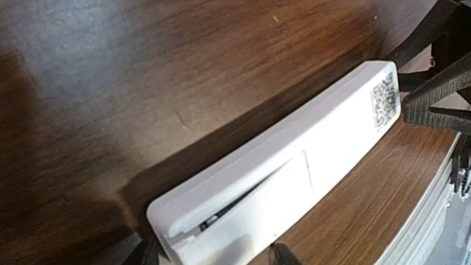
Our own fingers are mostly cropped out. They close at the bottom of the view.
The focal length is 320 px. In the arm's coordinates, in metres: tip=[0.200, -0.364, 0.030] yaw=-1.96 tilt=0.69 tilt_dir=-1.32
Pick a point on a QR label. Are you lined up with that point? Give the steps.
QR label: at (383, 94)
Going straight down, the gripper lands at: (209, 254)
Offset right in the picture: about 0.106 m
Offset up in the picture: about 0.050 m
Picture right, in the arm's axes = (cos(yaw), sin(yaw)) = (cos(-1.96), sin(-1.96)) = (-0.379, -0.925)
Picture up, in the arm's axes = (-sin(yaw), cos(yaw)) = (0.925, -0.379)
Move = offset right * picture right + offset up * picture up = 0.106 * (-0.379, -0.925) + 0.050 * (0.925, -0.379) = (0.006, -0.117) m
Target = tip + move = (0.200, -0.364) + (0.006, -0.117) = (0.206, -0.481) m
Length of the move = sqrt(0.006^2 + (-0.117)^2) = 0.117 m
Lined up (within 0.02 m)? 0.117 >= 0.02, so no
